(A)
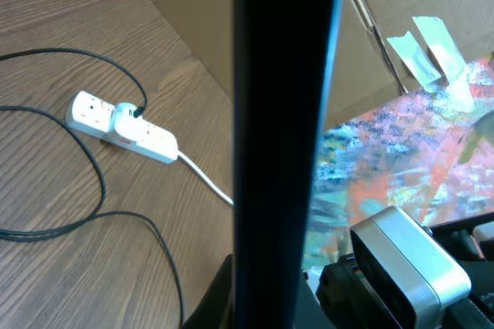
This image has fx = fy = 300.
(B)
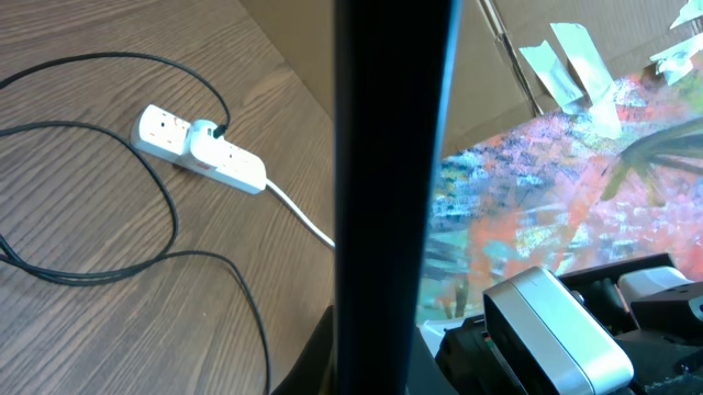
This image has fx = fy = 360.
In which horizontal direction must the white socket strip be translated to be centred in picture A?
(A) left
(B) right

B

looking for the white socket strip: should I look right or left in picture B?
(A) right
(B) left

B

